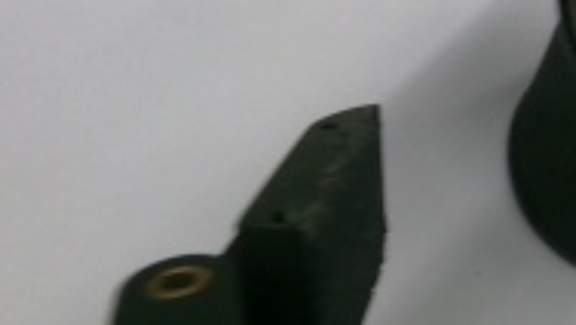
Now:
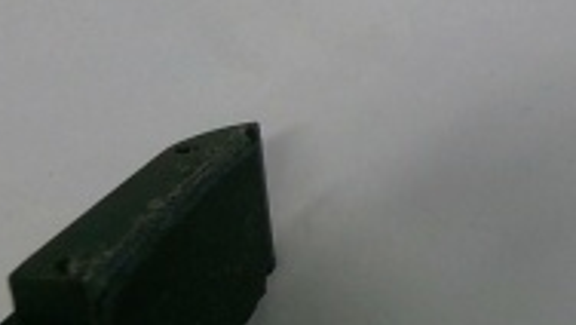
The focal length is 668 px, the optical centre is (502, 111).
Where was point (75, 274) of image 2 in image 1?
on the gripper
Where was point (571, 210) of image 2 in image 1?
out of view
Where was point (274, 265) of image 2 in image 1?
on the gripper
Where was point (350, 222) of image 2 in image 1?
out of view
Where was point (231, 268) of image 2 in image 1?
on the gripper
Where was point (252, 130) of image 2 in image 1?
on the gripper
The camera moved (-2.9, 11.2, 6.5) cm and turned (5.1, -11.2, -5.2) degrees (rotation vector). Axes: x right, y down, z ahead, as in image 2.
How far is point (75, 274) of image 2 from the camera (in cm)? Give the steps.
In image 1: it moves with the camera, so can't triangulate
Estimated depth: about 5.6 cm
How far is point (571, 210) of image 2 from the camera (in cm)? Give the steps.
In image 1: out of view, so can't triangulate
Estimated depth: about 10.7 cm
